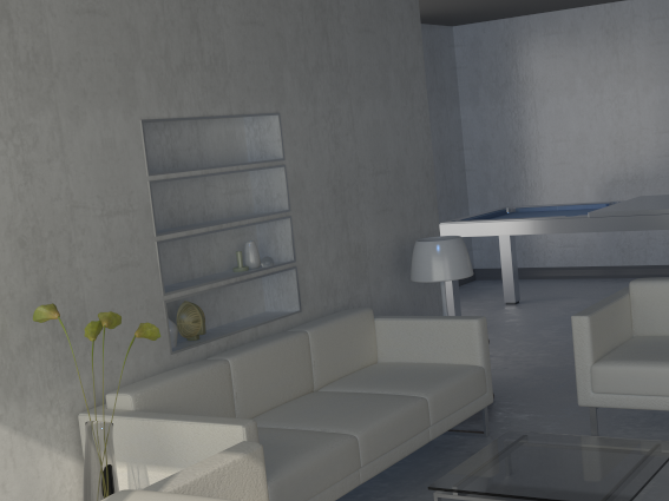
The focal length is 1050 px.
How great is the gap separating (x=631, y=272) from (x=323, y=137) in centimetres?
495

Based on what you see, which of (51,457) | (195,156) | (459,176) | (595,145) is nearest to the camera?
(51,457)

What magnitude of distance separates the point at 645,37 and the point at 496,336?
3.36 meters

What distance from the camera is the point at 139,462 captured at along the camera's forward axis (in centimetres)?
387

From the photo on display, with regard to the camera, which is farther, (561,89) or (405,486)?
(561,89)

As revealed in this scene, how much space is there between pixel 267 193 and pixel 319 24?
94 cm

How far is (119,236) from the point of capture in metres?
4.26

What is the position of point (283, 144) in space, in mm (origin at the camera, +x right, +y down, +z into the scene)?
(-244, -518, 5156)

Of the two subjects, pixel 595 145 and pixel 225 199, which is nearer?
pixel 225 199

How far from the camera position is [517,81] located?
9.83 metres

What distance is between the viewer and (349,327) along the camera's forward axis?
5.15 metres

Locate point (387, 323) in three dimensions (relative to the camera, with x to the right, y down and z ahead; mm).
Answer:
(272, 373, 5320)

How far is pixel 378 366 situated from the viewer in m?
5.23

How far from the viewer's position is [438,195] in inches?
386

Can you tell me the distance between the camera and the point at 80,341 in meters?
4.08

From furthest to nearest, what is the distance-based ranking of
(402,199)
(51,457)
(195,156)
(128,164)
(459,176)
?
(459,176), (402,199), (195,156), (128,164), (51,457)

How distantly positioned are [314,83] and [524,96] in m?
4.85

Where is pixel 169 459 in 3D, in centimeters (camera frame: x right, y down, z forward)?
(-58, 74, 378)

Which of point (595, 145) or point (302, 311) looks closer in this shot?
point (302, 311)

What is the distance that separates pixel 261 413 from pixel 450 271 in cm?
148

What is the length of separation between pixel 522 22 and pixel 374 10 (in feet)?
13.8

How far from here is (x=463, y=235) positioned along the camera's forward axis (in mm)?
7687

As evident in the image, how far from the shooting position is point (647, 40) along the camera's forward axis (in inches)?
358
